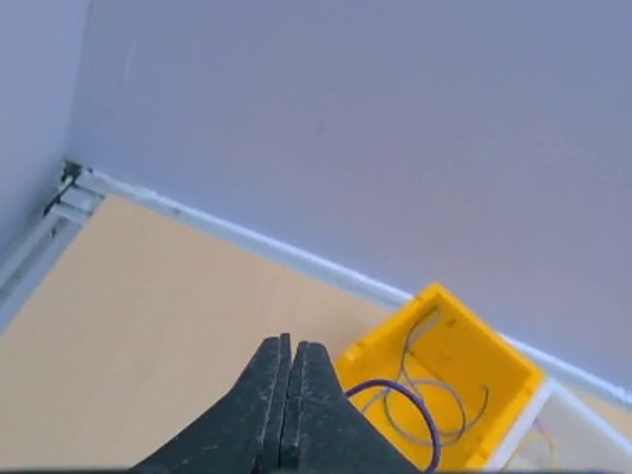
The spot at pixel (12, 374) has a depth from the camera of 43.6cm.
The spot at pixel (495, 283) has a depth from the camera of 64.0cm.
The spot at pixel (270, 52) has a depth from the camera of 53.8cm.
The spot at pixel (104, 161) has a depth from the camera of 62.7cm.
The spot at pixel (284, 9) has a depth from the camera of 51.6cm.
The spot at pixel (357, 190) has a depth from the camera of 60.2cm.
